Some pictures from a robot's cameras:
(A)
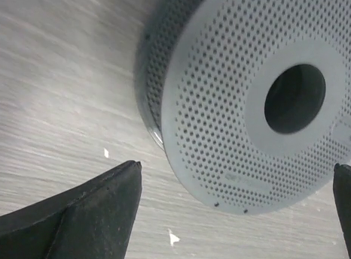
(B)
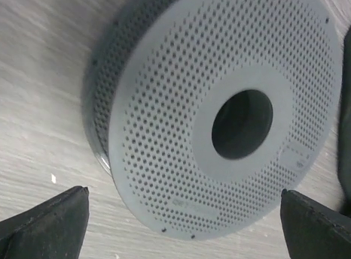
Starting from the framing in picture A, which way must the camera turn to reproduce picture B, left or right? right
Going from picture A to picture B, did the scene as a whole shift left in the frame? yes
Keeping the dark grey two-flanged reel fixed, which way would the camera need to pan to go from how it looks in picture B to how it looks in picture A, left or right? left
